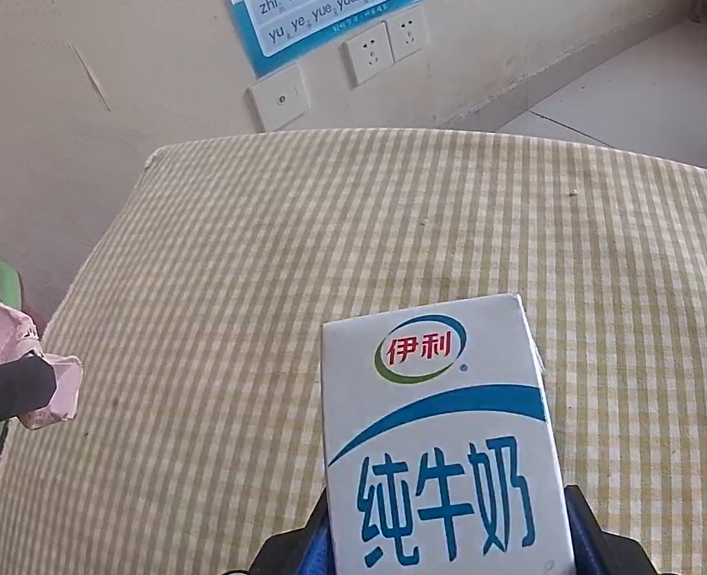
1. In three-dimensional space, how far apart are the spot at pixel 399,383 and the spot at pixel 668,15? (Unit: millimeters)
about 2008mm
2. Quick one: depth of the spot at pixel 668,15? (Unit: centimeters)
about 131cm
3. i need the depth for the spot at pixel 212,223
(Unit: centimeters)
about 34cm
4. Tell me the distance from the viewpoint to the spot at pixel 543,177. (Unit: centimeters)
about 28cm
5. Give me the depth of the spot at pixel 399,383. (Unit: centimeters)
about 10cm
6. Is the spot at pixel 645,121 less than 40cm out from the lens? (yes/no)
no
